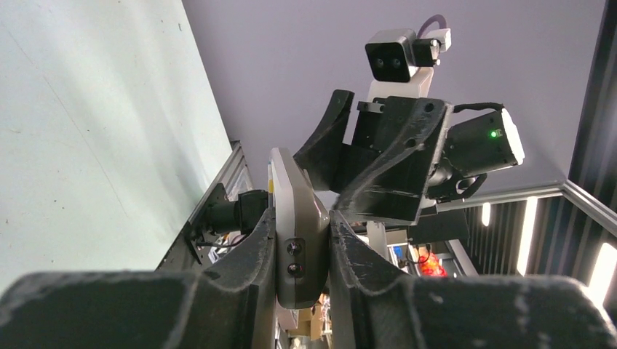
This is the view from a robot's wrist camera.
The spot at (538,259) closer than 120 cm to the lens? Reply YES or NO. NO
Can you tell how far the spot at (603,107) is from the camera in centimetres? Its depth is about 210 cm.
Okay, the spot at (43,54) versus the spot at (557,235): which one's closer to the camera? The spot at (43,54), by the look of it.
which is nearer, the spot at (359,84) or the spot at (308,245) The spot at (308,245), by the look of it.
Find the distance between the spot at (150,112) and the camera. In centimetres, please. Maybe 51 cm.
